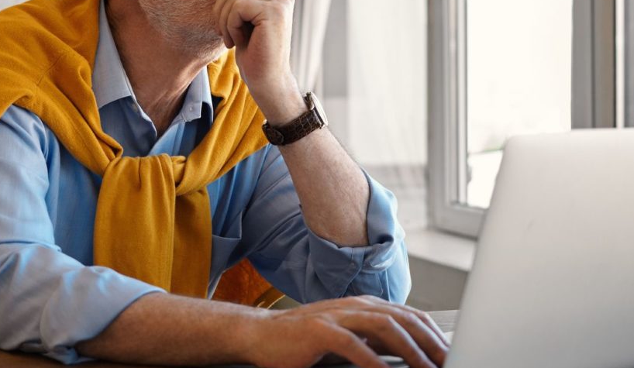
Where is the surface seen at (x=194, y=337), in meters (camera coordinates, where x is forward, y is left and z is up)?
(0.93, 0.12, -0.15)

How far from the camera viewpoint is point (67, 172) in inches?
53.6

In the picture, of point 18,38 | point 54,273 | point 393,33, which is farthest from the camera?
point 393,33

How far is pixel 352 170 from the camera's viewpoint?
1.36 m

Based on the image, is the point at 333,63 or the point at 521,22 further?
the point at 333,63

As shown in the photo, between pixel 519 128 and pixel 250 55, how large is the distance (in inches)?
58.6

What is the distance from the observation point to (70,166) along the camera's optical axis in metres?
1.36

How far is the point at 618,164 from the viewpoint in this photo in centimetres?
78

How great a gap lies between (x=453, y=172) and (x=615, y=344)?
2.14 m

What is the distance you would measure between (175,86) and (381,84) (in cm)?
174

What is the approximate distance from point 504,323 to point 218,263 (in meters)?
0.90

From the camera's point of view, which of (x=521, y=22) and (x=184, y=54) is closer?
(x=184, y=54)

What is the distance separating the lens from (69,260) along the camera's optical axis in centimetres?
105

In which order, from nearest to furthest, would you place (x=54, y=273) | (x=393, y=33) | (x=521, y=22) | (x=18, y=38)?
1. (x=54, y=273)
2. (x=18, y=38)
3. (x=521, y=22)
4. (x=393, y=33)

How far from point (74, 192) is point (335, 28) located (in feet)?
7.35

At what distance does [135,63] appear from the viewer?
152 cm

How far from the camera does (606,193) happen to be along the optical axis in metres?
0.78

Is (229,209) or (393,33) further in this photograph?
(393,33)

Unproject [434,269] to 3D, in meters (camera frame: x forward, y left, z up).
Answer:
(2.57, -0.32, -0.23)

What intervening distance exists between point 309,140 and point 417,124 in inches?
71.0

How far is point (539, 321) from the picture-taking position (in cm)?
78

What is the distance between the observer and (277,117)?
4.39 feet

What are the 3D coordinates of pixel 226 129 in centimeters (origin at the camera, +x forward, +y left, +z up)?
(151, 14, 9)
